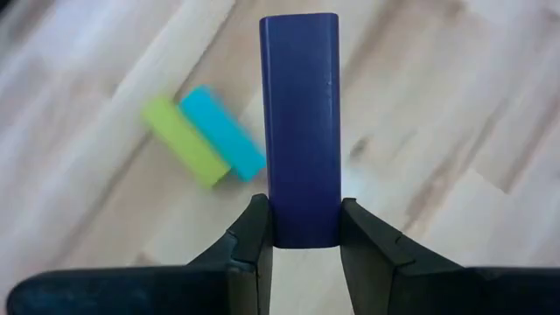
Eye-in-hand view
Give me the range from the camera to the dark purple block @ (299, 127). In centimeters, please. about 8.8 centimeters
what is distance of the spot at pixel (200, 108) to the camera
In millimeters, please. about 206 millimeters
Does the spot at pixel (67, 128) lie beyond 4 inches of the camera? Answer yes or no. yes
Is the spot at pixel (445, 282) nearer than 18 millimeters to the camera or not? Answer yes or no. no
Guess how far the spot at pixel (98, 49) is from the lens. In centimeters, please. about 21.4 centimeters
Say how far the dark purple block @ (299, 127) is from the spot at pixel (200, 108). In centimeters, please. about 13.7 centimeters
